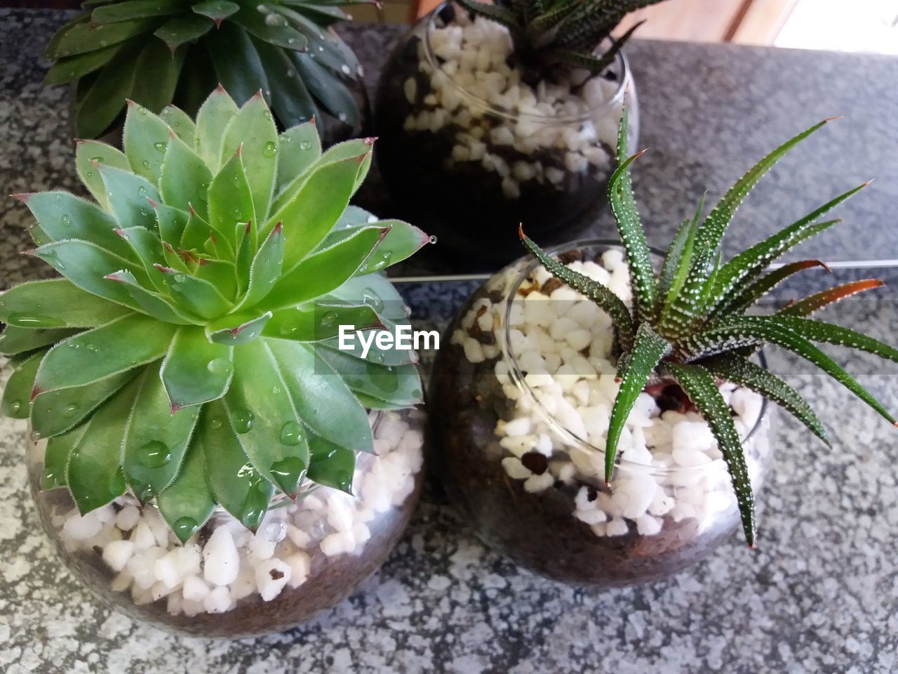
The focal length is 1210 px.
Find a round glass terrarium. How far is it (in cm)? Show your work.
Location: (238, 555)
Edges: (74, 574), (410, 512)
Size in pixels = √((410 - 74)² + (574 - 512)²) = 342 px
Real size ≈ 10.2 cm
Distance = focal length × real size / size in pixels = 1210 × 10.2 / 342 = 36.1 cm
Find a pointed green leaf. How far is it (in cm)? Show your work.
Location: (779, 338)
Edges: (712, 327), (894, 417)
Size in pixels = √((894 - 712)² + (417 - 327)²) = 203 px
Real size ≈ 5.9 cm
Distance = focal length × real size / size in pixels = 1210 × 5.9 / 203 = 35.2 cm
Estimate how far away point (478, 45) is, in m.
0.471
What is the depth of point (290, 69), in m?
0.439
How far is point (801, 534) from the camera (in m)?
0.475
